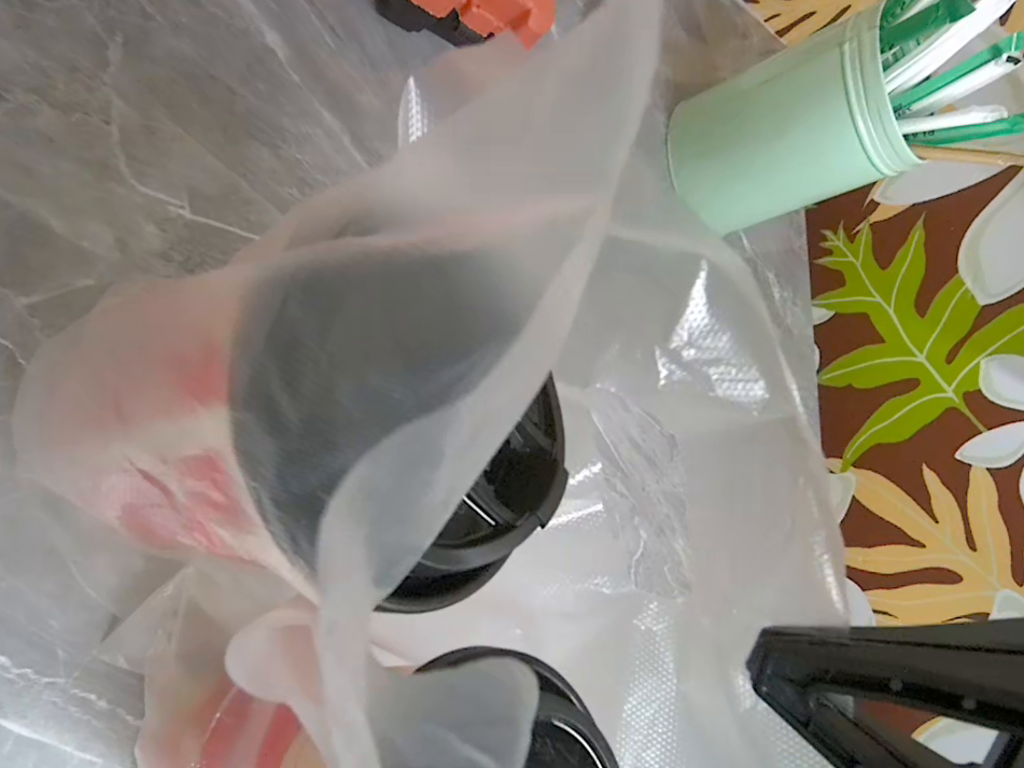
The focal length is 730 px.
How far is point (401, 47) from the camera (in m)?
0.397
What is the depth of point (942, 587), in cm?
67.9
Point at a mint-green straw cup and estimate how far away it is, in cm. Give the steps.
Position in the image: (787, 135)
Edge pixels: (669, 165), (885, 90)
Size in pixels = √((885 − 669)² + (165 − 90)²) = 229 px
True size ≈ 15.2 cm
Distance = focal length × true size / size in pixels = 730 × 15.2 / 229 = 48.5 cm
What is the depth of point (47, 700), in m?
0.265
